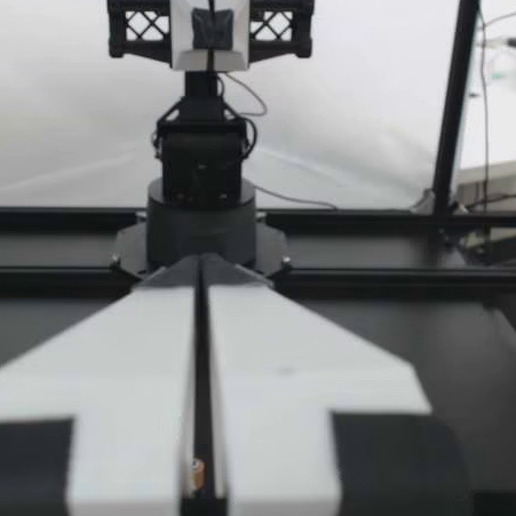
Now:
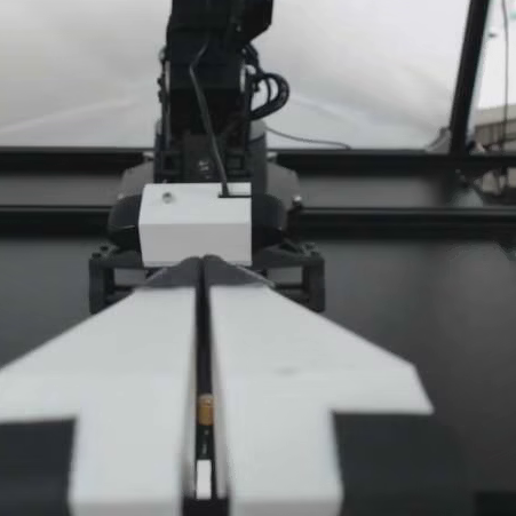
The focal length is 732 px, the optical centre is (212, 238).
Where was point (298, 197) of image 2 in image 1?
[286, 258]
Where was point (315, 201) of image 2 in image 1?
[303, 262]
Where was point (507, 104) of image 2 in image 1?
[488, 164]
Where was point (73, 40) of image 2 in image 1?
[69, 105]
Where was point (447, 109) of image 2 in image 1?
[430, 170]
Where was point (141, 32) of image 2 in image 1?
[134, 97]
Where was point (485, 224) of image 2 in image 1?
[468, 285]
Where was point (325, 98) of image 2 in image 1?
[312, 160]
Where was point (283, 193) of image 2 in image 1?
[271, 253]
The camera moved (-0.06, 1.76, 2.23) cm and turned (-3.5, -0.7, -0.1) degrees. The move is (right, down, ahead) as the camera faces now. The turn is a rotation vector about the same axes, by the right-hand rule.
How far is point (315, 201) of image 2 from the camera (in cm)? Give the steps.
In image 1: (303, 262)
Lens distortion: small
Without the rotation = (303, 262) rotated by (3.5, 0.7, 0.1) degrees = (312, 217)
Shift in y = 217 - 201 = 16 px
Pixels from centre = 217 - 238 = -21 px
Depth = (focal length × move down - pixels from centre × move ahead) / shift = (732 × 1.76 - (-21) × 2.23) / 16 = (1288.32 - (-46.83)) / 16 = 1335.15 / 16 = 83.4 cm
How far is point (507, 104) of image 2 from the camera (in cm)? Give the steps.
In image 1: (488, 164)
Lens distortion: small
Without the rotation = (488, 164) rotated by (3.5, 0.7, 0.1) degrees = (501, 119)
Shift in y = 119 - 104 = 15 px
Pixels from centre = 119 - 238 = -119 px
Depth = (focal length × move down - pixels from centre × move ahead) / shift = (732 × 1.76 - (-119) × 2.23) / 15 = (1288.32 - (-265.37)) / 15 = 1553.69 / 15 = 103.6 cm
